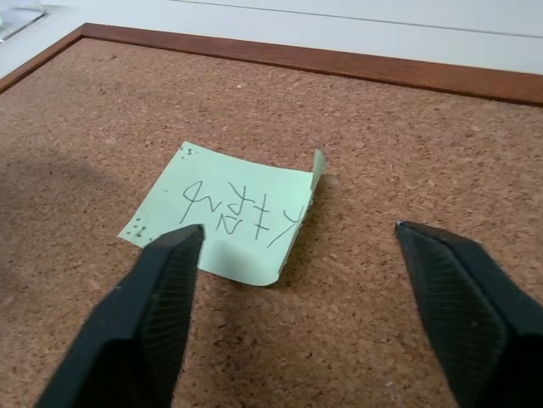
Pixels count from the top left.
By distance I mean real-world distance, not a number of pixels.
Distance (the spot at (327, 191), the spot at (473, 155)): 53 millimetres.
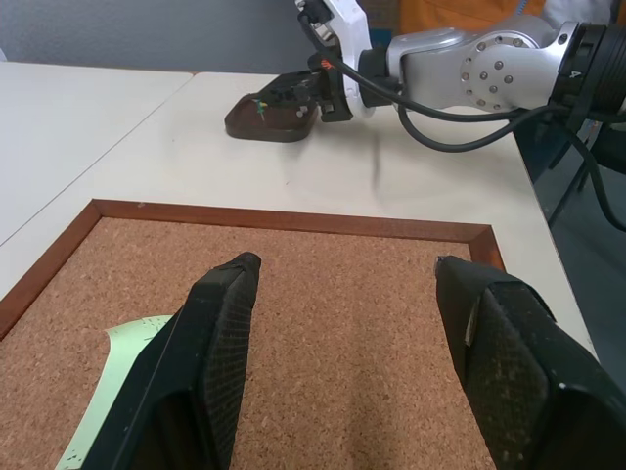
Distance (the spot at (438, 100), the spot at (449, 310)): 262 millimetres.
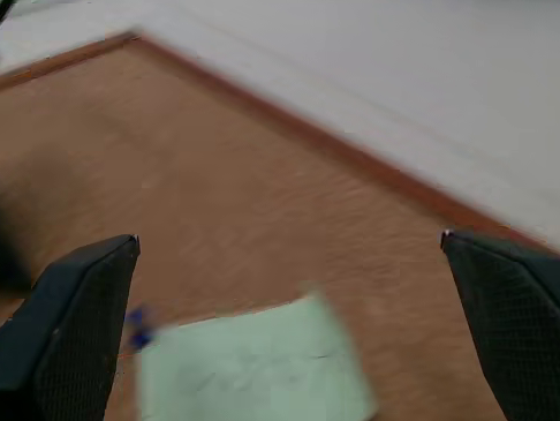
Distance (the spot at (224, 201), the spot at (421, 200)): 92 millimetres.
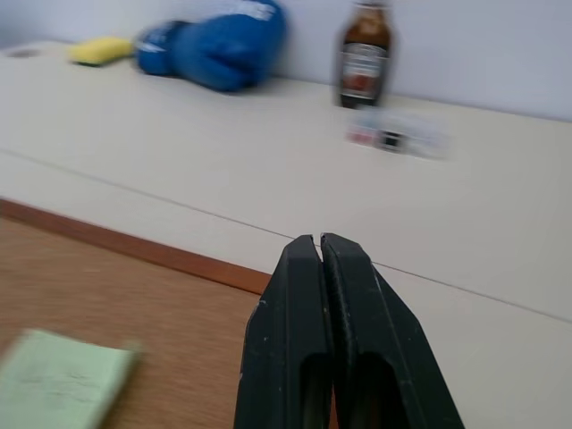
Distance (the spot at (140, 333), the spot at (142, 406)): 44 millimetres.
